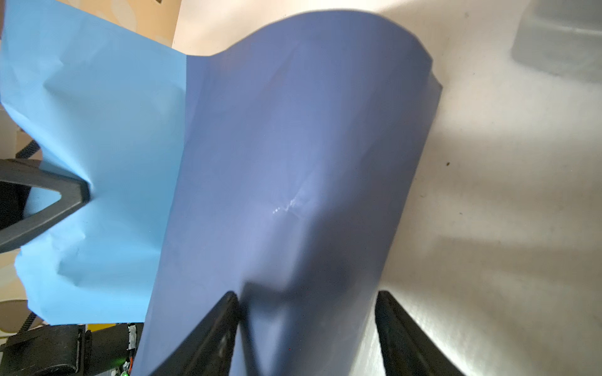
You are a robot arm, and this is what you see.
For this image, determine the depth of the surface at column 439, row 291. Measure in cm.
10.9

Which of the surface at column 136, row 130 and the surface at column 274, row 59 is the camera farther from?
surface at column 136, row 130

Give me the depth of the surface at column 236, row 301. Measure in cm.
9.4

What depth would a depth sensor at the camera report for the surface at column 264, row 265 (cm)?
9.1

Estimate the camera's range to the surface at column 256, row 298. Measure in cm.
9.3

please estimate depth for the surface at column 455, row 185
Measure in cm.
10.9

